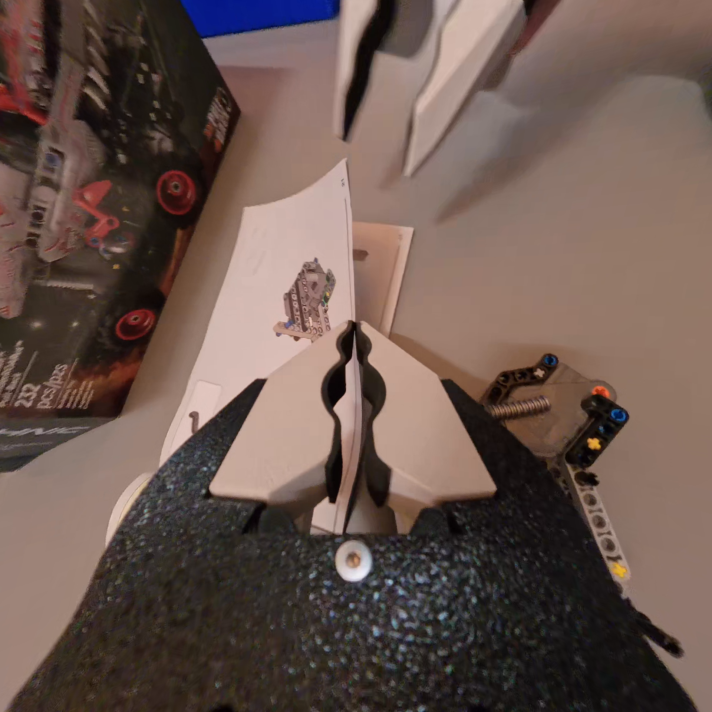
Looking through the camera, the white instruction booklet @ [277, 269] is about 21.3 centimeters away.
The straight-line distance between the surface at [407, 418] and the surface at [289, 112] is 27.6 centimeters.
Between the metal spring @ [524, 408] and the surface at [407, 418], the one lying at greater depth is the metal spring @ [524, 408].
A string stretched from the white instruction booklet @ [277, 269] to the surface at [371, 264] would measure 6.8 centimeters.
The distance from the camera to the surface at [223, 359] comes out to 20.6 centimeters.
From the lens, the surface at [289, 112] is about 24.3 centimeters away.
